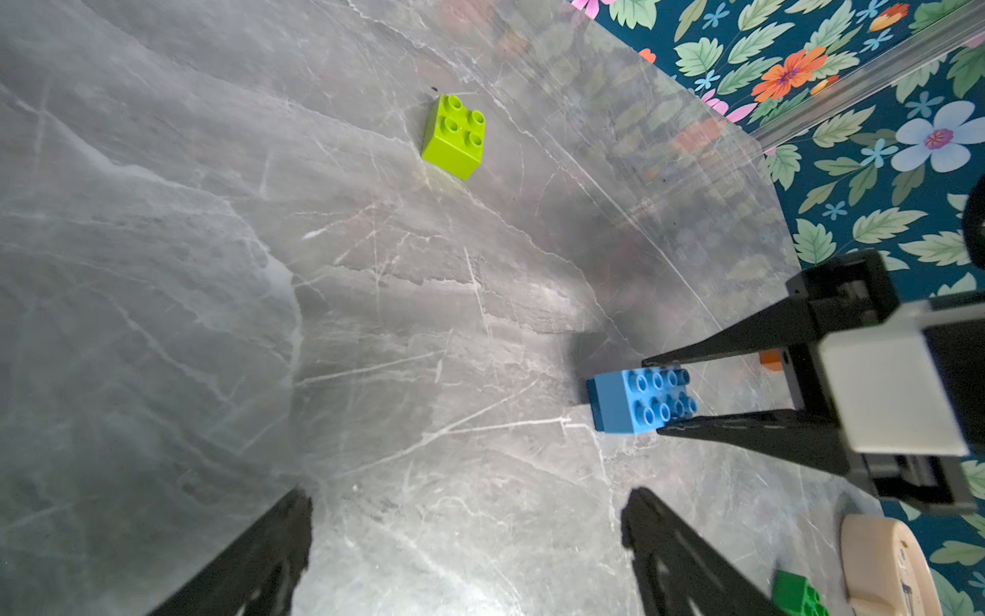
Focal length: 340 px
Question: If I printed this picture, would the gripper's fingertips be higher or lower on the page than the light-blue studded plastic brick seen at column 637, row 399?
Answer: lower

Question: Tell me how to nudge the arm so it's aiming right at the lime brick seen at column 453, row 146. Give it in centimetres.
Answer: 1.3 cm left, then 7.7 cm up

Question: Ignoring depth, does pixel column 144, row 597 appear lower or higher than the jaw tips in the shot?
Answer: lower

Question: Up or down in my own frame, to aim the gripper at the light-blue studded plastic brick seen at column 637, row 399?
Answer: down

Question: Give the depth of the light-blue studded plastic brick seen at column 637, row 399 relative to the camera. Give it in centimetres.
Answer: about 19.5 cm

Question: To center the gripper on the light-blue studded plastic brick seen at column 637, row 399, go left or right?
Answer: right

